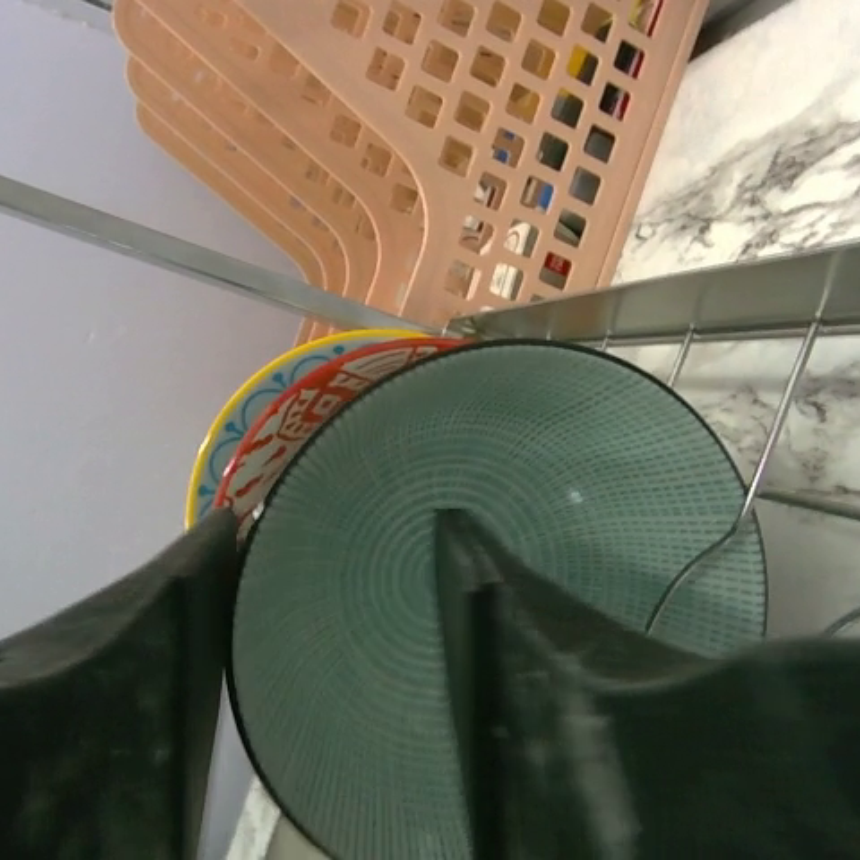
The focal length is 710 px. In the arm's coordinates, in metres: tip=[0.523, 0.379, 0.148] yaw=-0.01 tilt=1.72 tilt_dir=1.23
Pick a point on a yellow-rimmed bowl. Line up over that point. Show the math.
Yellow-rimmed bowl: at (287, 366)
Going straight down, the gripper lands at: (336, 519)
Offset right in the image ≈ -0.012 m
Offset up in the image ≈ 0.088 m
Image right, in the arm's axes = (cos(yaw), sin(yaw)) = (cos(-0.01), sin(-0.01)) = (1.000, -0.010)
Image up, in the arm's axes = (-sin(yaw), cos(yaw)) = (0.010, 1.000)
Move = offset right × image right + offset up × image up = -0.012 × (1.000, -0.010) + 0.088 × (0.010, 1.000) = (-0.011, 0.088) m
Target = tip + move = (0.523, 0.379) + (-0.011, 0.088) = (0.512, 0.467) m
Distance to move = √((-0.011)² + 0.088²) = 0.089 m
Lined up before moving (within 0.02 m)? 0.089 ≥ 0.02, so no
